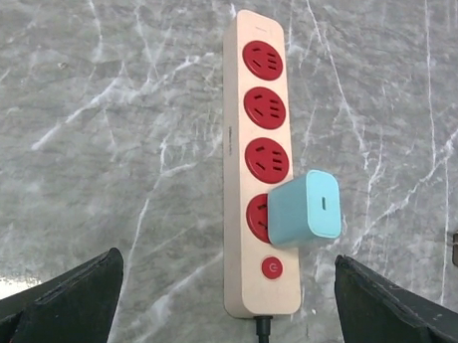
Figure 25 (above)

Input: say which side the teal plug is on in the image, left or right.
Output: Right
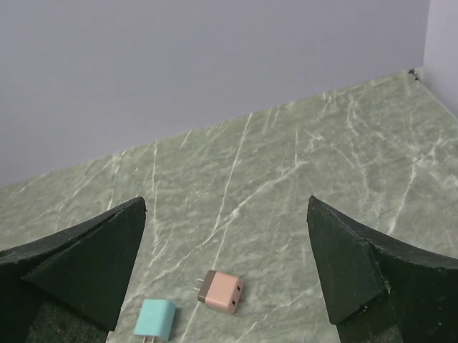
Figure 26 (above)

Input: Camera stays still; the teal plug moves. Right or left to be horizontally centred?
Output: Right
